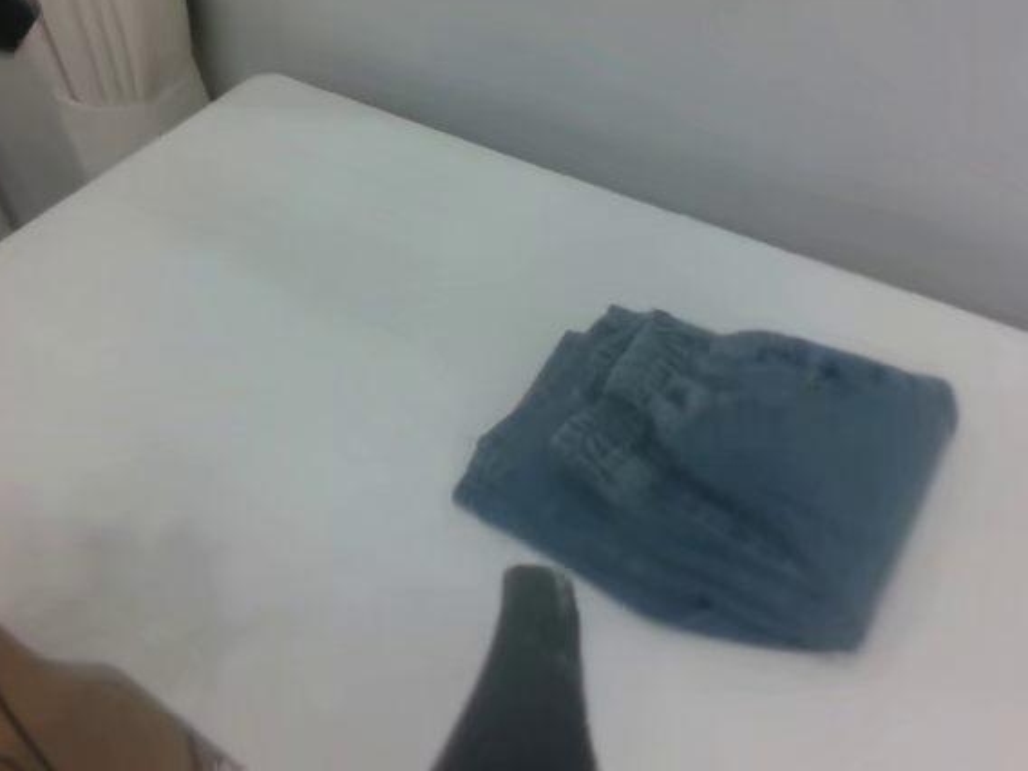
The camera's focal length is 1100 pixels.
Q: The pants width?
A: Roughly 26.5 cm.
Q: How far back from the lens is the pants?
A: Close to 67.8 cm.
